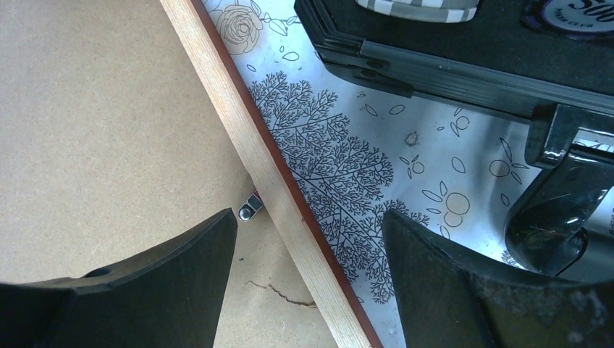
Question: How far is it from the fingertips to the glossy black case handle near <554, 214>, in cm? Just the number.
Answer: 10

Question: Which way must you shift to be aligned with the shiny metal clip near <250, 210>: left or right?
Answer: left

